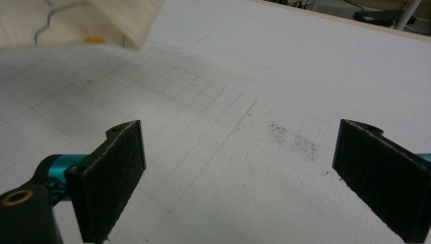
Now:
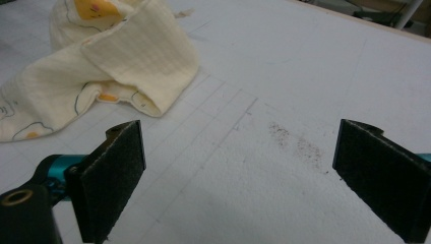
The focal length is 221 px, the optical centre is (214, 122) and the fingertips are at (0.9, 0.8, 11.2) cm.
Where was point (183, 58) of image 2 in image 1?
[186, 68]
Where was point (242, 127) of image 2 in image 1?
[243, 127]
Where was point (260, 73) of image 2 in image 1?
[259, 78]
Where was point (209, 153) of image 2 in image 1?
[214, 151]
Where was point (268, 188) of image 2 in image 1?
[268, 180]
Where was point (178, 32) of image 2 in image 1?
[180, 44]
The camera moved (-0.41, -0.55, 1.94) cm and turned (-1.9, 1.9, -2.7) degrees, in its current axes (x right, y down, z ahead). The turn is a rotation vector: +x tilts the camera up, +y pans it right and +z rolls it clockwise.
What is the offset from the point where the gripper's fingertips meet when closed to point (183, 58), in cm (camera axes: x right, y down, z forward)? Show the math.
Same point in image 1: (186, 68)
Lens distortion: small
With the camera's turn undone = (186, 68) rotated by (1.9, -1.9, 2.7) degrees = (181, 58)
Shift in x = 181 - 183 = -2 px, too small to triangulate
Depth by eye ~ 22.2 cm
Right of the camera = (x - centre x) * depth / focal length = (183 - 214) * 22.2 / 221 = -3.1 cm
Down from the camera = (y - centre y) * depth / focal length = (58 - 122) * 22.2 / 221 = -6.4 cm
Offset = (right, down, depth) - fingertips = (-3.1, -6.4, 22.2) - (0.9, 0.8, 11.2) = (-4.0, -7.2, 11.0) cm
Would closing now pinch that exact spot? no
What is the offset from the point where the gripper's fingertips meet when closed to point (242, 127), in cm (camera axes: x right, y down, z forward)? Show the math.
Same point in image 1: (243, 127)
Lens distortion: small
With the camera's turn undone = (243, 127) rotated by (1.9, -1.9, 2.7) degrees = (235, 121)
Shift in x = 235 - 242 = -7 px, too small to triangulate
Depth by eye ~ 19.7 cm
Right of the camera = (x - centre x) * depth / focal length = (242 - 214) * 19.7 / 221 = 2.5 cm
Down from the camera = (y - centre y) * depth / focal length = (127 - 122) * 19.7 / 221 = 0.4 cm
Offset = (right, down, depth) - fingertips = (2.5, 0.4, 19.7) - (0.9, 0.8, 11.2) = (1.6, -0.4, 8.5) cm
Would closing now pinch that exact spot? no
